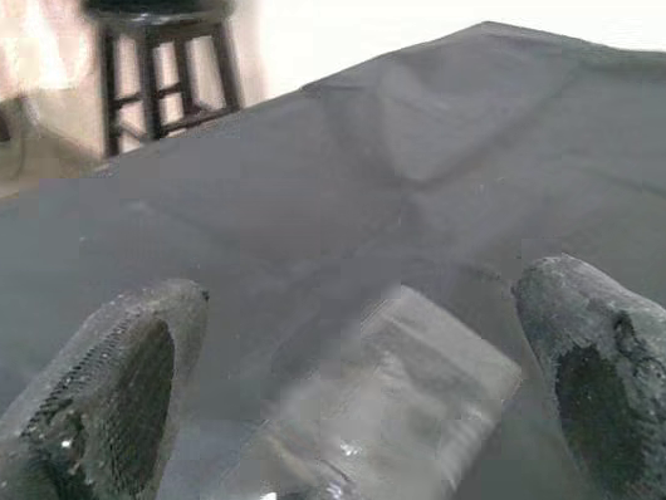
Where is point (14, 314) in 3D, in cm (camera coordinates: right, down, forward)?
(-13.5, 2.7, 21.3)

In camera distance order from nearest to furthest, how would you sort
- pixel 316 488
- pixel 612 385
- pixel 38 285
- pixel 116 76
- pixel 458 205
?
pixel 612 385 < pixel 316 488 < pixel 38 285 < pixel 458 205 < pixel 116 76

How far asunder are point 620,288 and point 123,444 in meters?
0.08

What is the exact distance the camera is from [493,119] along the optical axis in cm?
43.3

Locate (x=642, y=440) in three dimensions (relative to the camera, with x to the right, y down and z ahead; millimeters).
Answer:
(39, 24, 66)

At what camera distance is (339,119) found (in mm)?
404

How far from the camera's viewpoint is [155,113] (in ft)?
3.10

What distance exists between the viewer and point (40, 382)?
0.212ft

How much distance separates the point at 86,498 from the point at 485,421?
0.504 feet

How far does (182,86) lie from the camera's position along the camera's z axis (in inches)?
41.19

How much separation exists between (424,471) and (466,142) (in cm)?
28.1

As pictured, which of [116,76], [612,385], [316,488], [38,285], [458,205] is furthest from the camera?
[116,76]

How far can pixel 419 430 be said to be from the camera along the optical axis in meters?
0.18

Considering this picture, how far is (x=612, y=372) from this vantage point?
71 mm

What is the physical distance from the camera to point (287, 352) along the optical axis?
0.679 feet

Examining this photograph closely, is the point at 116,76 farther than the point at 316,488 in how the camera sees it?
Yes

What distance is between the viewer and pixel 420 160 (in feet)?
1.18

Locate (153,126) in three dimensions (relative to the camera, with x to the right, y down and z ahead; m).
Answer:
(-0.343, -0.237, 0.959)

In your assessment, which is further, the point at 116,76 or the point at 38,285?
the point at 116,76

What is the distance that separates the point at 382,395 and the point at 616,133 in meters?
0.35

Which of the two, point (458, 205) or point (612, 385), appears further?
point (458, 205)

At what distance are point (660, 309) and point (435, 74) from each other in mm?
489

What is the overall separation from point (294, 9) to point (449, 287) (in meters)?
0.74
